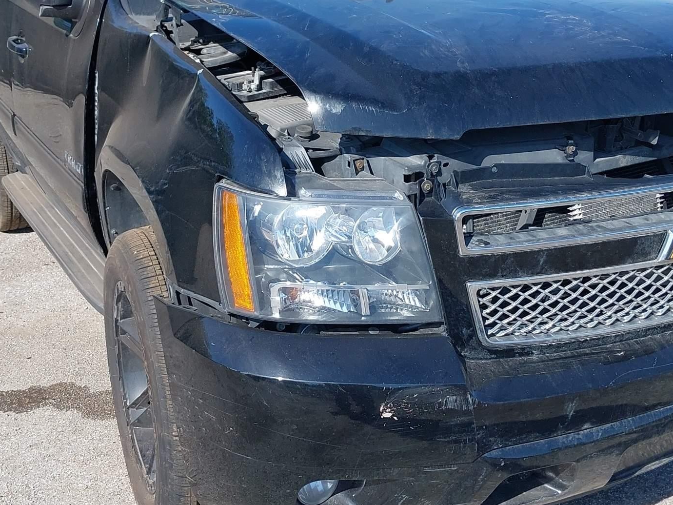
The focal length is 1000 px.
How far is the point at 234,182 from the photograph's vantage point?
2238mm

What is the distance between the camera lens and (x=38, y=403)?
375cm

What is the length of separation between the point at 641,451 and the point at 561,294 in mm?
435

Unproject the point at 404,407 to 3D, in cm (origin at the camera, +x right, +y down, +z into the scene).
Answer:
(14, 32, 213)

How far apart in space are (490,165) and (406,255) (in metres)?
0.31

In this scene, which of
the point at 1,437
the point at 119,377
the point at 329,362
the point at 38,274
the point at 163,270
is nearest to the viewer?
the point at 329,362

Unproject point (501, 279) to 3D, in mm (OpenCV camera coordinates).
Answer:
(361, 57, 2208)

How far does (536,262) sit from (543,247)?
0.13 feet

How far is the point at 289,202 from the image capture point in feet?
7.11

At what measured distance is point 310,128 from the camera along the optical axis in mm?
2300

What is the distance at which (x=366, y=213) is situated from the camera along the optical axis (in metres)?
2.18

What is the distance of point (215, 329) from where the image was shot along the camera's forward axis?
225 centimetres

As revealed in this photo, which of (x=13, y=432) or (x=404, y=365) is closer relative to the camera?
(x=404, y=365)

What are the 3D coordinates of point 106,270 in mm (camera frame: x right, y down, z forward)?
(-670, 51, 2921)

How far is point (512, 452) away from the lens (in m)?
2.21

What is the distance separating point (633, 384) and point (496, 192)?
0.53m

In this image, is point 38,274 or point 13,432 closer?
point 13,432

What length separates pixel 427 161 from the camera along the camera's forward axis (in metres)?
2.23

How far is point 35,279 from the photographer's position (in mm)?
4937

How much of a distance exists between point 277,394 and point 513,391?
0.51 meters

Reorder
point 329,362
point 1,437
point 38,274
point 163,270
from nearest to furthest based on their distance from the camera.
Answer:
point 329,362 < point 163,270 < point 1,437 < point 38,274

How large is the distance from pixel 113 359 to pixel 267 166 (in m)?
1.10

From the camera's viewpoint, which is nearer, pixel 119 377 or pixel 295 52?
pixel 295 52
